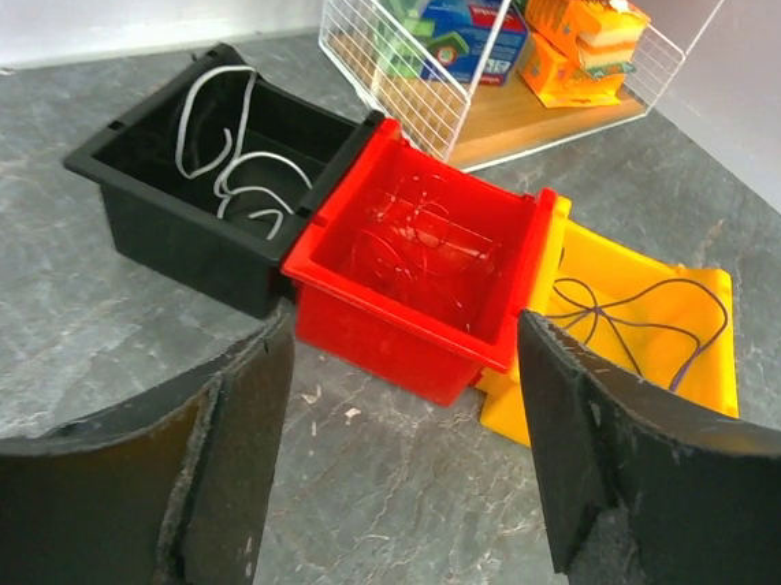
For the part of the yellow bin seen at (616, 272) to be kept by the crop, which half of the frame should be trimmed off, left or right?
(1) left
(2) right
1
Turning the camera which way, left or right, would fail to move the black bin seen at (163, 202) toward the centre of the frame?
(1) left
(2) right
2
